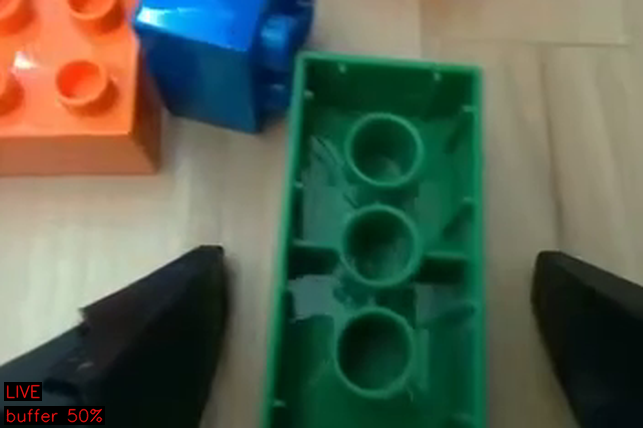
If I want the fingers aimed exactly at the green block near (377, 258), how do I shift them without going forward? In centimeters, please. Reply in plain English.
Needs 0.3 cm left and 1.3 cm up to point at the green block near (377, 258).

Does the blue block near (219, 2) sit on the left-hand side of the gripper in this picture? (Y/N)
Y

